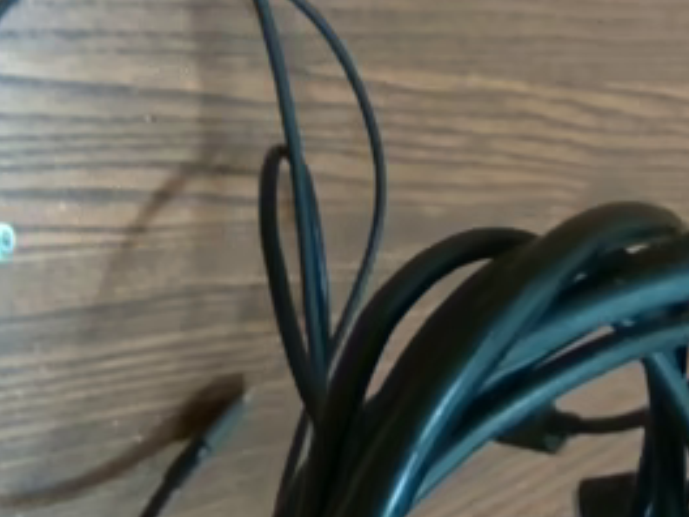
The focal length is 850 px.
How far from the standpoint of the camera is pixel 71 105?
24.1 cm

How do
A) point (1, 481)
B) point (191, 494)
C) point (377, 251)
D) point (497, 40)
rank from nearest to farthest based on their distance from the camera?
1. point (1, 481)
2. point (191, 494)
3. point (377, 251)
4. point (497, 40)

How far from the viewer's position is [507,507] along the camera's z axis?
389mm

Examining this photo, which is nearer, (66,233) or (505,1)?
(66,233)

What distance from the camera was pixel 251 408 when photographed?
11.44 inches

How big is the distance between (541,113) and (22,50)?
0.756 ft

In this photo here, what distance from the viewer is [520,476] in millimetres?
394

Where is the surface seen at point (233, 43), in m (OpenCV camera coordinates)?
(-0.036, -0.069, 0.275)

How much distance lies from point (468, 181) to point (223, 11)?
0.129m

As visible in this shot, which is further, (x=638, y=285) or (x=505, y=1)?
(x=505, y=1)

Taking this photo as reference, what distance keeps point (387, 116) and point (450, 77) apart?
37mm

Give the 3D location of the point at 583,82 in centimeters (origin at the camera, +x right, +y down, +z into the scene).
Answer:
(10.9, -8.1, 39.9)

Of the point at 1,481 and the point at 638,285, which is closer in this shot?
the point at 638,285

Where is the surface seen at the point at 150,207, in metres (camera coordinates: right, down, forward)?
(-0.060, -0.015, 0.259)

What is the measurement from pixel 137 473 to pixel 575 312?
0.677ft

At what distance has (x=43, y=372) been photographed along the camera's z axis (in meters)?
0.241

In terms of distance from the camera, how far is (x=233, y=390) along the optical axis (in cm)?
28.5

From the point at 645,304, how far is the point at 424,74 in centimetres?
25.3

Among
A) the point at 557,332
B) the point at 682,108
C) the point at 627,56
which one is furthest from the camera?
the point at 682,108

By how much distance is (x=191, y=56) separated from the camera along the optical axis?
265 millimetres

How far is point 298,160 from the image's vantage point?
281mm

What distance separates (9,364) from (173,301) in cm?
5.5

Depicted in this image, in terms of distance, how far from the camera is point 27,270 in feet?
0.775
